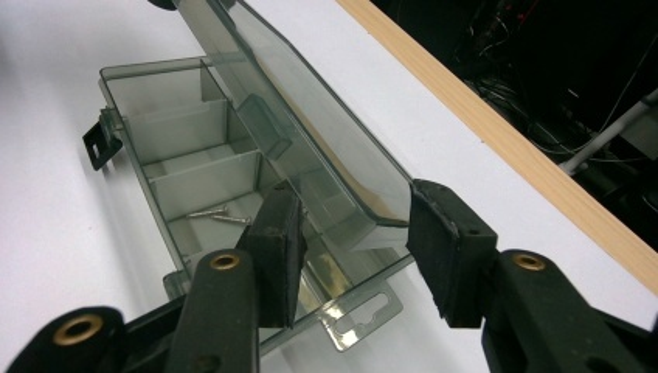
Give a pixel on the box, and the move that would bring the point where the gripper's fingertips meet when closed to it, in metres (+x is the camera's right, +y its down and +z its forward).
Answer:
(179,132), offset (-0.106, -0.041, 0.106)

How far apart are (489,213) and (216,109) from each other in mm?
224

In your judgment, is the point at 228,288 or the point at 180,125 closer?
the point at 228,288

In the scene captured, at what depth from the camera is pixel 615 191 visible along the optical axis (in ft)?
2.862

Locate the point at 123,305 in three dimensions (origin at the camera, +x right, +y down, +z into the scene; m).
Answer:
(-0.104, 0.060, 0.170)

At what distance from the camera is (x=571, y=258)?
0.263m

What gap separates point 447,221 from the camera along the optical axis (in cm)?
7.8

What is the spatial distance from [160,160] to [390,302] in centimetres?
17.3

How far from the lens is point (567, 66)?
1515 millimetres

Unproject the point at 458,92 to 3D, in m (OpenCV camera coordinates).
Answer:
(0.165, -0.118, 0.425)

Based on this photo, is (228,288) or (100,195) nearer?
(228,288)

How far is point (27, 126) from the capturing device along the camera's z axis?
22.0cm

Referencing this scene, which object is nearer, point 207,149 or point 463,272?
point 463,272

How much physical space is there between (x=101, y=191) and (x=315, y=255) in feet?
0.447

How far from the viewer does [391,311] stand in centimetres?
16.6

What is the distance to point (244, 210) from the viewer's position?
22.0 cm

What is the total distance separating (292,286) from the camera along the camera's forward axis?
0.079 m

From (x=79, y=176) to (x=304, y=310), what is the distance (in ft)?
0.527
